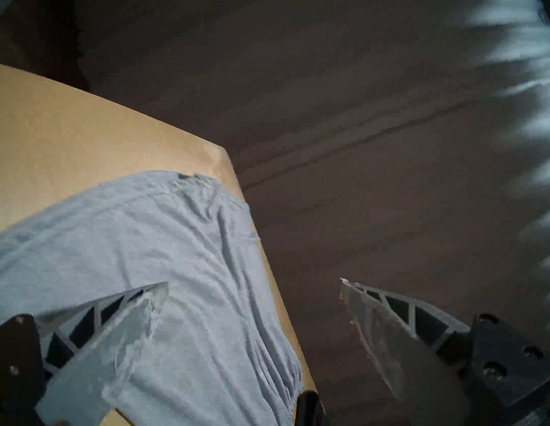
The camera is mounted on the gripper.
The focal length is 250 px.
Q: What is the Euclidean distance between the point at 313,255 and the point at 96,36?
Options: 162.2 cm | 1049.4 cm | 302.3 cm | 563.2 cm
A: 162.2 cm
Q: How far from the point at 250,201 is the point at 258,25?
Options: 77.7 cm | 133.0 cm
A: 77.7 cm
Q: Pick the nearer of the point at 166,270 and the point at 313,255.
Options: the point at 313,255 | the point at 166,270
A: the point at 166,270
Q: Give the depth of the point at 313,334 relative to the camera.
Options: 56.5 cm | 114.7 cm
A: 114.7 cm
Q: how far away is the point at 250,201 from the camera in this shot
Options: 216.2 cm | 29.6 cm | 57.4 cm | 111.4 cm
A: 111.4 cm
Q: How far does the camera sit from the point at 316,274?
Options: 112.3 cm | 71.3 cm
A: 112.3 cm
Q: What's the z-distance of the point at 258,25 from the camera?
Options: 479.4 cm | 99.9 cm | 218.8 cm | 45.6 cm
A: 99.9 cm
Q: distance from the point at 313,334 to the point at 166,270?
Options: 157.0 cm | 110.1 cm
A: 110.1 cm
